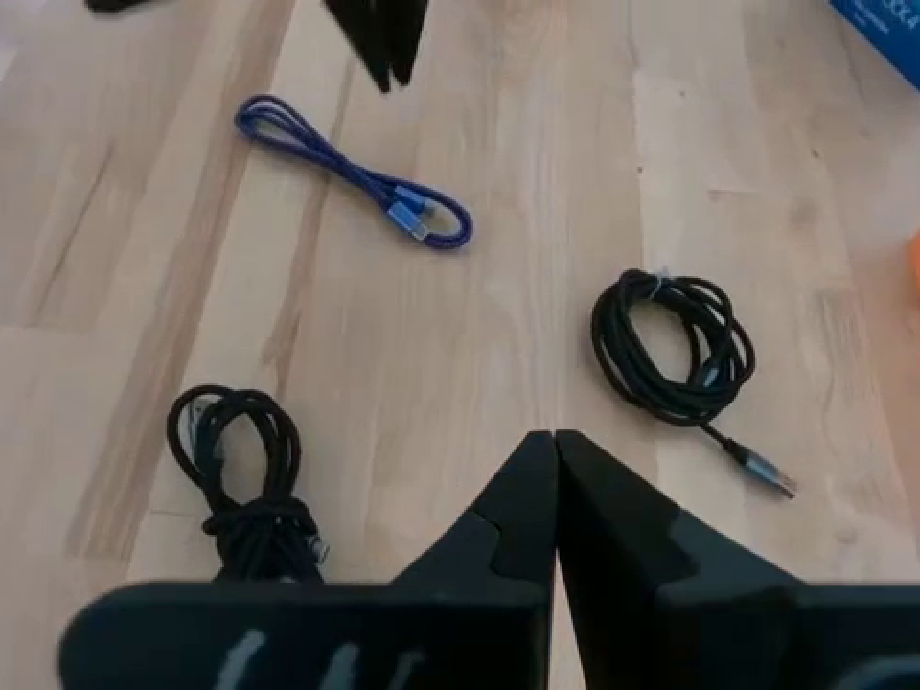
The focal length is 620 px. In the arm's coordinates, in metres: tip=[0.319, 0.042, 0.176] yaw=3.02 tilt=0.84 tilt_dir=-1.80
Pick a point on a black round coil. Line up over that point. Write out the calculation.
Black round coil: at (669, 345)
Where the gripper would land: (462, 580)
Offset right in the picture ≈ 0.111 m
Offset up in the picture ≈ 0.124 m
Picture right, in the arm's axes = (cos(yaw), sin(yaw)) = (cos(3.02), sin(3.02)) = (-0.993, 0.121)
Picture up, in the arm's axes = (-sin(yaw), cos(yaw)) = (-0.121, -0.993)
Move = offset right × picture right + offset up × picture up = 0.111 × (-0.993, 0.121) + 0.124 × (-0.121, -0.993) = (-0.125, -0.110) m
New position = tip + move = (0.319, 0.042) + (-0.125, -0.110) = (0.194, -0.068) m
Length of the move = √((-0.125)² + (-0.110)²) = 0.167 m
Lined up before moving (within 0.02 m)? 0.167 ≥ 0.02, so no
